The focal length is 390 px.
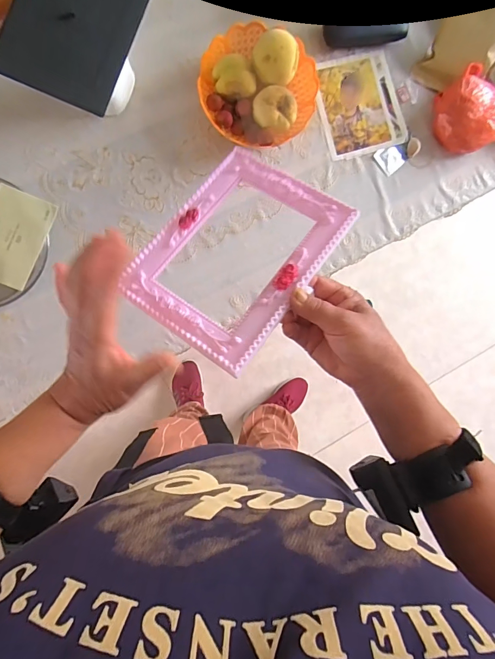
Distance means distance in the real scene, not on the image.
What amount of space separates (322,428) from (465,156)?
0.84 metres

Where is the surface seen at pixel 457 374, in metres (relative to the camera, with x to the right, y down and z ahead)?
(0.732, 0.158, 1.358)

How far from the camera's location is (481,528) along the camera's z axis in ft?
0.97

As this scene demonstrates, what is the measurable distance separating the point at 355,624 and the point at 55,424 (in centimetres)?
27.1

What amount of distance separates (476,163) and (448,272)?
685mm

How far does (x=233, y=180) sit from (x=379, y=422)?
28.8cm

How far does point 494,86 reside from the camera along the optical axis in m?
0.74

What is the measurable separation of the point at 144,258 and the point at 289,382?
896 mm

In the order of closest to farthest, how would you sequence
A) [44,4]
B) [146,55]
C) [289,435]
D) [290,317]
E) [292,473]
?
[292,473] → [290,317] → [44,4] → [146,55] → [289,435]

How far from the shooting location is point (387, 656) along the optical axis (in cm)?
15.2

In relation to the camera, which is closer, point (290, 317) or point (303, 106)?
point (290, 317)

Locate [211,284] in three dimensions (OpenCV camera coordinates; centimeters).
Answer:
(-6.5, -8.2, 71.1)

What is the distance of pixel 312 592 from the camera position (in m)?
0.17

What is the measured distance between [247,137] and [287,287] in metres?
0.42

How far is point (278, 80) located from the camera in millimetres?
658

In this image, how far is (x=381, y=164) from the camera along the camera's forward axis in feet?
2.45

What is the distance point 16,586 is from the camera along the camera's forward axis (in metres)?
0.17

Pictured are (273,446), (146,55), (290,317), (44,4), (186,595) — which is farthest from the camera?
(273,446)

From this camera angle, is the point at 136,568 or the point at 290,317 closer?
the point at 136,568

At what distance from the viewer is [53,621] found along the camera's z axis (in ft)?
0.51

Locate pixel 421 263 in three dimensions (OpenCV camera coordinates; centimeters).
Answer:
(61.8, -23.5, 137.7)

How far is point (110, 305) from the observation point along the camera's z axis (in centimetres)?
30.5
